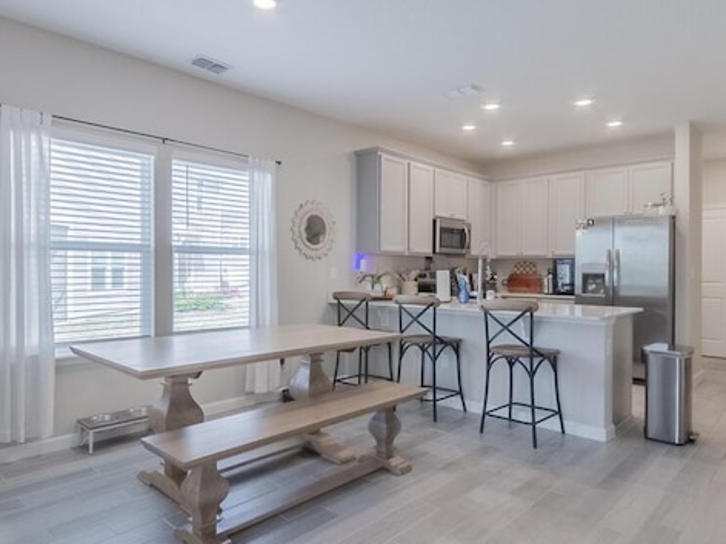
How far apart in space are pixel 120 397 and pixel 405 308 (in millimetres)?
2431

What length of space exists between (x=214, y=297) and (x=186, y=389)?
1563mm

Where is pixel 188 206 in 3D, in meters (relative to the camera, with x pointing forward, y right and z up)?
(4.02, -1.39, 0.52)

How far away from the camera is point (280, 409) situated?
2788 mm

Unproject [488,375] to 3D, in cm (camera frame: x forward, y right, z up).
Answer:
(384, 95, -79)

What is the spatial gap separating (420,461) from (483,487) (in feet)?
1.58

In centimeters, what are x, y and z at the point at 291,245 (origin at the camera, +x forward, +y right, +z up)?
(470, -67, 25)

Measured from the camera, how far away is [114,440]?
3503 mm

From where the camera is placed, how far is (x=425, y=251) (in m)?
5.75

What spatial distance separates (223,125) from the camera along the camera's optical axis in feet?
13.8

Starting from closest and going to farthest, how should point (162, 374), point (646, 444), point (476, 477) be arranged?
1. point (162, 374)
2. point (476, 477)
3. point (646, 444)

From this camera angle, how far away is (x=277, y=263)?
4553 millimetres

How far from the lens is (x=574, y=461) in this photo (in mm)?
3138

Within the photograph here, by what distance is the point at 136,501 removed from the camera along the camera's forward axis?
8.58ft

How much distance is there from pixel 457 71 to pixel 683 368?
2.65 meters

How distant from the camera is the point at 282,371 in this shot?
452 centimetres

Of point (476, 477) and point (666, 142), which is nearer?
point (476, 477)

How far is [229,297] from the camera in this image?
4.29m

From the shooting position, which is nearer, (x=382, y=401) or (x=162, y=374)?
(x=162, y=374)

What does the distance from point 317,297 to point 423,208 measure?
1.66 m

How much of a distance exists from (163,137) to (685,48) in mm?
3699

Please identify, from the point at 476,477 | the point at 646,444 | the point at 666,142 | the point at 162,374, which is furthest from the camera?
the point at 666,142

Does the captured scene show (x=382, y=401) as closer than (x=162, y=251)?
Yes
